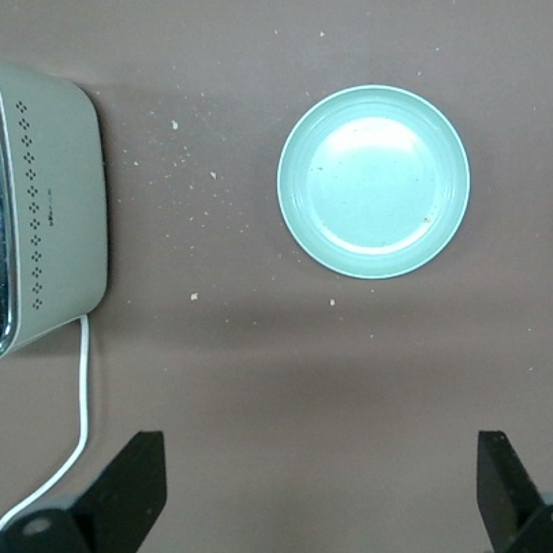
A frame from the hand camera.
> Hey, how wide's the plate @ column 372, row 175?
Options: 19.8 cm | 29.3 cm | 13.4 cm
19.8 cm
